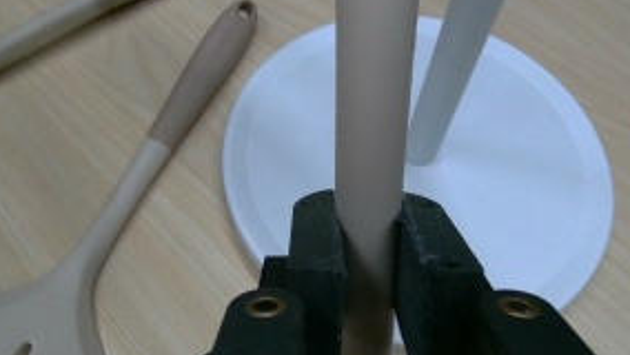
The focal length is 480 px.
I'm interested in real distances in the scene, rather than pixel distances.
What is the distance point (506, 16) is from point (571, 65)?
55 millimetres

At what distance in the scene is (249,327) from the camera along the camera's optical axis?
0.062 m

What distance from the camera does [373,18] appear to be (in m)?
0.068

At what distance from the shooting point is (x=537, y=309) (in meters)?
0.069

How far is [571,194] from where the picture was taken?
249 millimetres

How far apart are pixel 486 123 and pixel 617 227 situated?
8.9 centimetres

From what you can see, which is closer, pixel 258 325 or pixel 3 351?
pixel 258 325

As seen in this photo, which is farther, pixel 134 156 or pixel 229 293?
pixel 134 156

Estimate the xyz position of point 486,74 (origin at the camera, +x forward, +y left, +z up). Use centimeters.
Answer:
(29.0, -10.3, 6.2)

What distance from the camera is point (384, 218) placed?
81 mm

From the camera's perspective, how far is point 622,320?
0.743 ft

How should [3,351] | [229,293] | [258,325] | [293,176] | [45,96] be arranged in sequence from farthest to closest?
[45,96] → [293,176] → [229,293] → [3,351] → [258,325]

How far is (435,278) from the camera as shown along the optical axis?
0.067m

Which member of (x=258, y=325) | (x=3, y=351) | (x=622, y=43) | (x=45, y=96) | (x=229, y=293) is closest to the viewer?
(x=258, y=325)

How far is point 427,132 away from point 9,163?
0.715 ft

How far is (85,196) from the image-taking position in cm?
24.9

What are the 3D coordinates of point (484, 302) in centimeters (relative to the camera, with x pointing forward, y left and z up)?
(7.0, -2.5, -1.9)

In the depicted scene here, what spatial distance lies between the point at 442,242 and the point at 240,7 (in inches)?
10.55

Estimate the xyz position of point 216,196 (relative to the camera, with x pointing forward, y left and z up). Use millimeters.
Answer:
(252, 51, -10)

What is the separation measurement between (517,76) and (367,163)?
0.250 meters

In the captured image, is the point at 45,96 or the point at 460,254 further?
the point at 45,96

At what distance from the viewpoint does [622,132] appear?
288 mm
